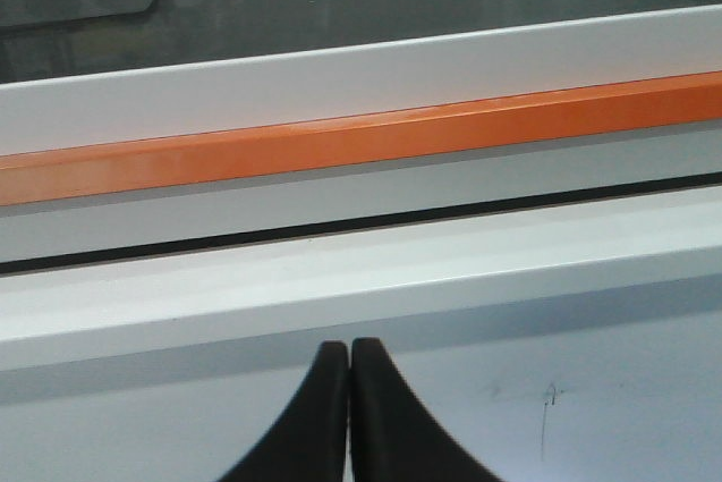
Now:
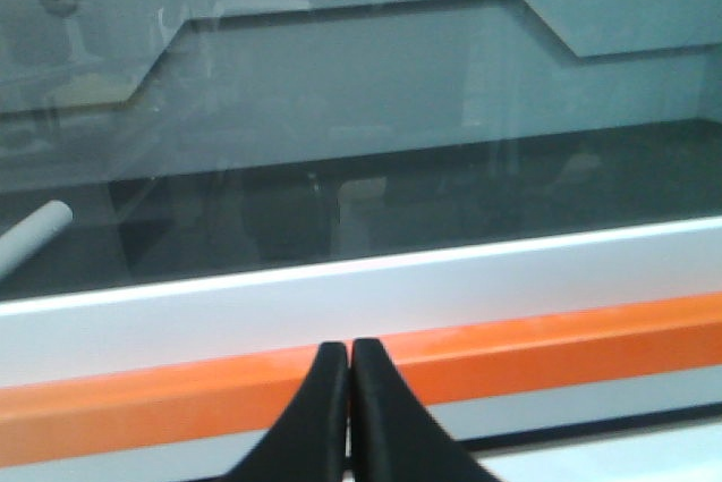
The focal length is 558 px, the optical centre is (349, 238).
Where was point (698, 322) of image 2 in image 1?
[626, 93]
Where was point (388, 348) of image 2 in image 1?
[377, 118]
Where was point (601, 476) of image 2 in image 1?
[547, 226]
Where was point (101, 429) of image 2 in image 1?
[155, 171]
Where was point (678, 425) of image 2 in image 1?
[615, 197]
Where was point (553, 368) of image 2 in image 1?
[508, 129]
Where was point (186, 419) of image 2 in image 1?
[220, 165]
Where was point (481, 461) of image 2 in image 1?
[453, 221]
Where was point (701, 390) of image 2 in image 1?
[635, 168]
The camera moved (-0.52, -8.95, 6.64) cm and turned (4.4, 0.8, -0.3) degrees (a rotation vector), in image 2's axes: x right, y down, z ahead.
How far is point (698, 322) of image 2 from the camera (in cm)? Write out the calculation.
Same point in image 1: (626, 93)
Lens distortion: small
Corrected for the turn = (626, 93) rotated by (-4.4, -0.8, 0.3) degrees = (613, 140)
Shift in y = 140 - 322 = -182 px
Pixels from centre = 140 - 238 = -98 px
Depth = (focal length × move down - pixels from centre × move ahead) / shift = (558 × (-8.95) - (-98) × 6.64) / (-182) = (-4994.1 - (-650.72)) / (-182) = -4343.38 / (-182) = 23.9 cm
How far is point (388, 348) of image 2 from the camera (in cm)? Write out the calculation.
Same point in image 1: (377, 118)
Lens distortion: small
Corrected for the turn = (377, 118) rotated by (-4.4, -0.8, 0.3) degrees = (369, 162)
Shift in y = 162 - 348 = -186 px
Pixels from centre = 162 - 238 = -76 px
Depth = (focal length × move down - pixels from centre × move ahead) / shift = (558 × (-8.95) - (-76) × 6.64) / (-186) = (-4994.1 - (-504.64)) / (-186) = -4489.46 / (-186) = 24.1 cm
